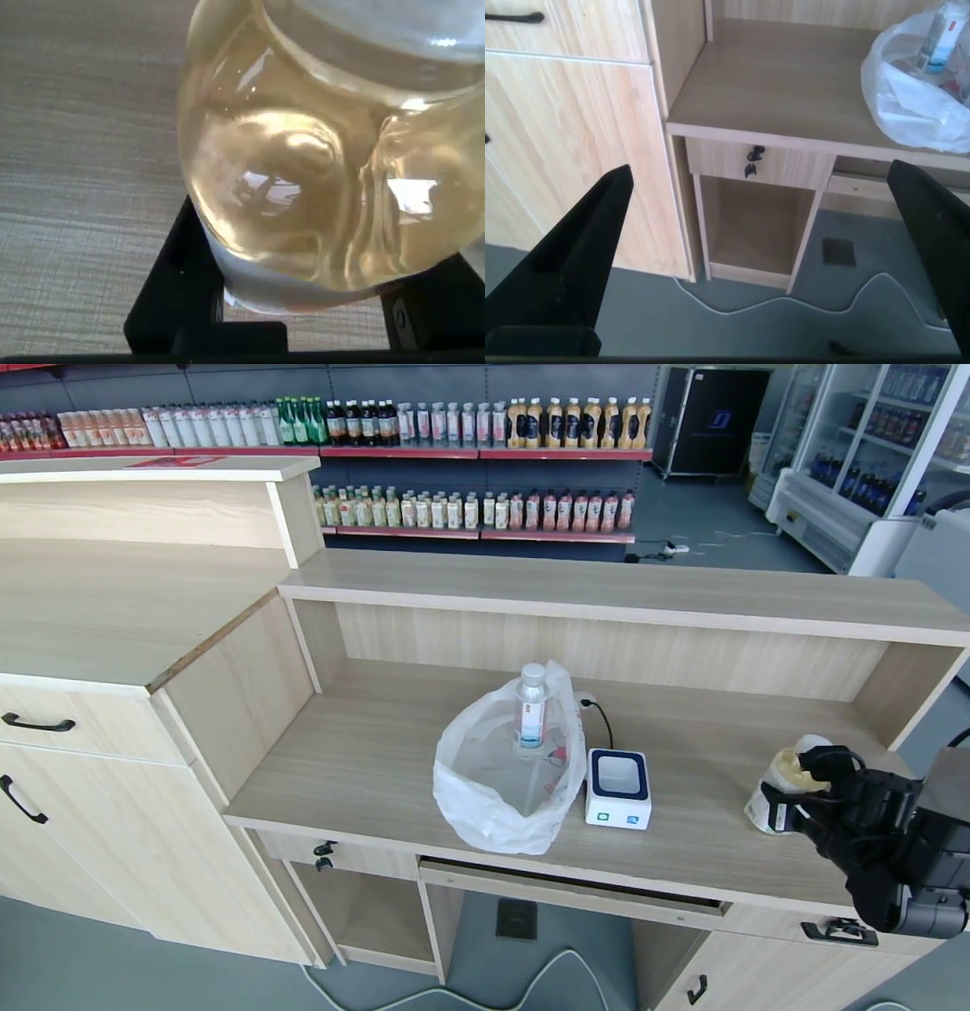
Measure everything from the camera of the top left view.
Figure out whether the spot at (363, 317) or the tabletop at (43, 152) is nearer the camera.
spot at (363, 317)
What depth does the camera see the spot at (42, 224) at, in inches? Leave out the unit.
7.5
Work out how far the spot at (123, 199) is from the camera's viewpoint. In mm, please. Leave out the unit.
198
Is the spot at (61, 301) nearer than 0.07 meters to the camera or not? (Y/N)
N
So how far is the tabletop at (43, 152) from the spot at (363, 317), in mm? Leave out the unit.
210
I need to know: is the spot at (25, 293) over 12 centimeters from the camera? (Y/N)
Y
